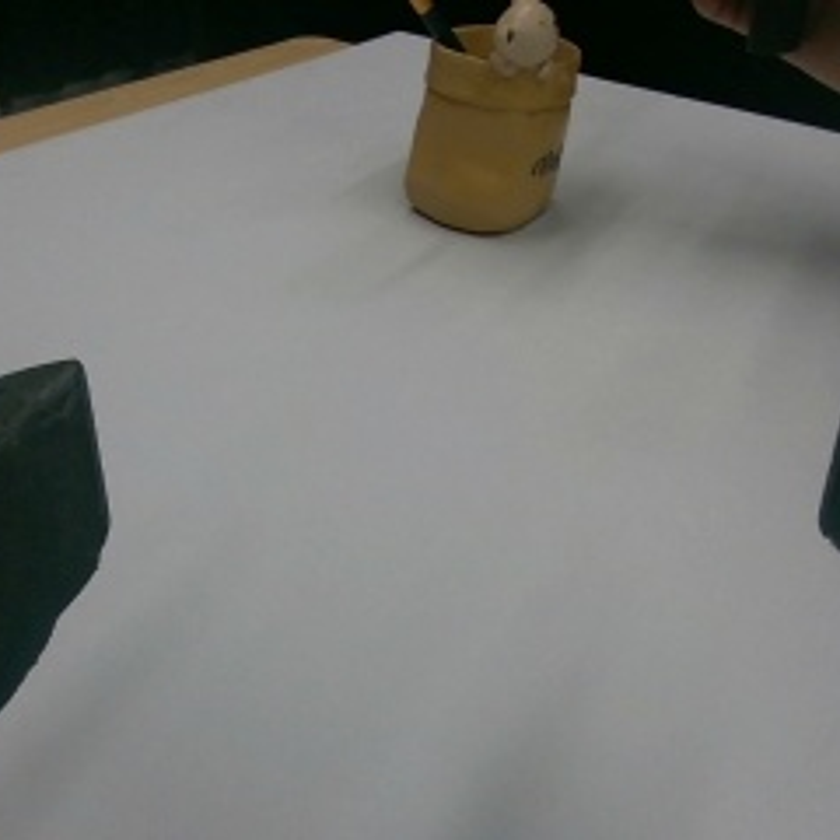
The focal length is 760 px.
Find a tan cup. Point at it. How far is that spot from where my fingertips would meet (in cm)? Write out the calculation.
Where the fingertips would meet: pixel (478, 463), depth ≈ 11.2 cm
Tan cup: pixel (495, 117), depth ≈ 33.3 cm
Ahead = object depth - fingertip depth = 33.3 - 11.2 = 22.1 cm
Right of the fingertips ≈ 2.9 cm
Down from the fingertips ≈ -13.9 cm
Distance = √(ahead² + right² + down²) = √(22.1² + 2.9² + (-13.9)²) = 26.3 cm
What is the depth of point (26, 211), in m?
0.356
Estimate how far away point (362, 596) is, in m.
0.201
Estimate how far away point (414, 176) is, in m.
0.363
